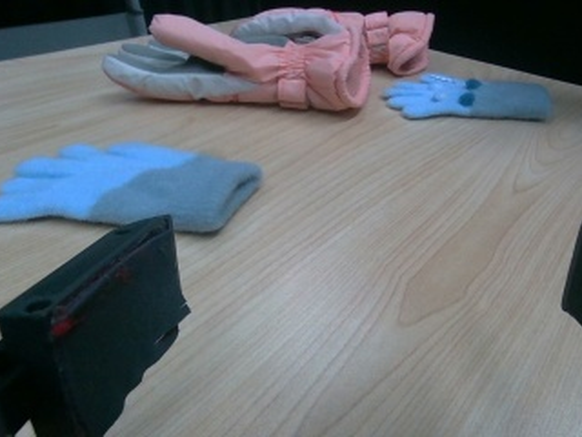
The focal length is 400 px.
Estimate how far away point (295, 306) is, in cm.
16.2
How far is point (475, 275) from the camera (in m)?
0.180
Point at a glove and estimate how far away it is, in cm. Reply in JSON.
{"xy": [131, 182], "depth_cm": 20.8}
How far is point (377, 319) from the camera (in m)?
0.159
